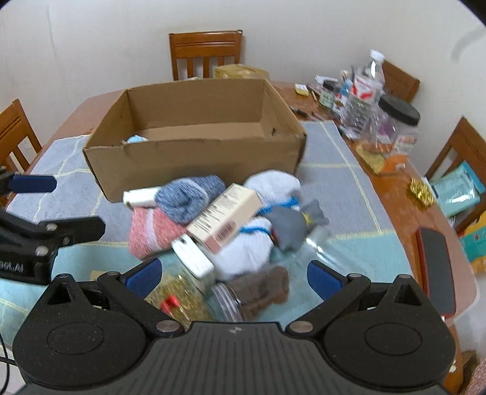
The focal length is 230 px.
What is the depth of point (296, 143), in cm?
26.9
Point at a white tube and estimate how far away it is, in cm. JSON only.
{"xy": [141, 196], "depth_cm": 27.2}
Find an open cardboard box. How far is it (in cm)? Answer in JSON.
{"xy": [194, 164], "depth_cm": 27.4}
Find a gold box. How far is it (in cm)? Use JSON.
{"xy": [240, 71], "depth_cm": 49.3}
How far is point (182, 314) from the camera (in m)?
0.192
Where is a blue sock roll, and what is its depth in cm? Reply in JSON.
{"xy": [185, 197], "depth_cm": 23.6}
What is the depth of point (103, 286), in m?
0.074
